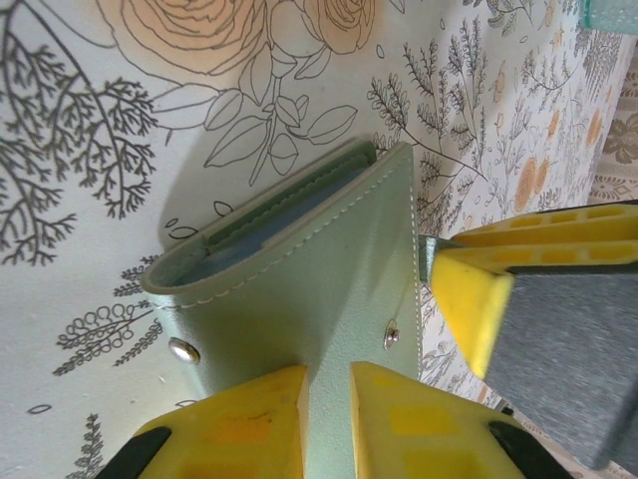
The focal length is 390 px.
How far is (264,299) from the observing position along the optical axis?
79mm

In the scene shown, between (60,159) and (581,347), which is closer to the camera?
(60,159)

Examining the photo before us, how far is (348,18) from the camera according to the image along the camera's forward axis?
9.8cm

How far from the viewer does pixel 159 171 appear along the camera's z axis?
0.072m

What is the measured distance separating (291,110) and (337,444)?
96mm

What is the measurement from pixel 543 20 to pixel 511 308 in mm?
184

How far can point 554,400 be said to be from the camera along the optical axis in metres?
0.103

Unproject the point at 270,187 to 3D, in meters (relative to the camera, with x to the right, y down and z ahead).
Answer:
(-0.012, -0.013, 0.094)

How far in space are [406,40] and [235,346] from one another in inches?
4.01

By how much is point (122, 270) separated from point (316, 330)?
4.5 centimetres

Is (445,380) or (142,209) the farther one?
(445,380)

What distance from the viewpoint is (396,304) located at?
0.420 ft

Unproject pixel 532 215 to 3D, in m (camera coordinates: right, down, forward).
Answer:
(0.079, -0.009, 0.146)

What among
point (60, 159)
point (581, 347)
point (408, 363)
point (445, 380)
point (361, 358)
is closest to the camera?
point (60, 159)

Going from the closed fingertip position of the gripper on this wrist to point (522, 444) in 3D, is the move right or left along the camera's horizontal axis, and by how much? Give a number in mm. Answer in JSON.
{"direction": "right", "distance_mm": 28}

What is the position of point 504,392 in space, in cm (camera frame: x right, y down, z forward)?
(5.3, 4.4, 11.2)

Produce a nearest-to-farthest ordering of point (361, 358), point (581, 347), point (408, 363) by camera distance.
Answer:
1. point (581, 347)
2. point (361, 358)
3. point (408, 363)

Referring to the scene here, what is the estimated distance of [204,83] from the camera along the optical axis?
0.074 meters

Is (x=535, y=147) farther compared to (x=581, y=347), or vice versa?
(x=535, y=147)

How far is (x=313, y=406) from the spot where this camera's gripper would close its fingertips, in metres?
0.013

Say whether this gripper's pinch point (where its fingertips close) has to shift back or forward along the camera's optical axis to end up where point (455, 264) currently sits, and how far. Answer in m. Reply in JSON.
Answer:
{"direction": "forward", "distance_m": 0.029}

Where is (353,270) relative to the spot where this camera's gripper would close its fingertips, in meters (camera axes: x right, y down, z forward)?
(0.006, -0.026, 0.008)

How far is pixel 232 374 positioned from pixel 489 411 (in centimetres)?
5.0

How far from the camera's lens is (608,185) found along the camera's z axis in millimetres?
559

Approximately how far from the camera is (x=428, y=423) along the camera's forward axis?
2.79 inches

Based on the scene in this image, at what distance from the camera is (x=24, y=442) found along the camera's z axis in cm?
6.7
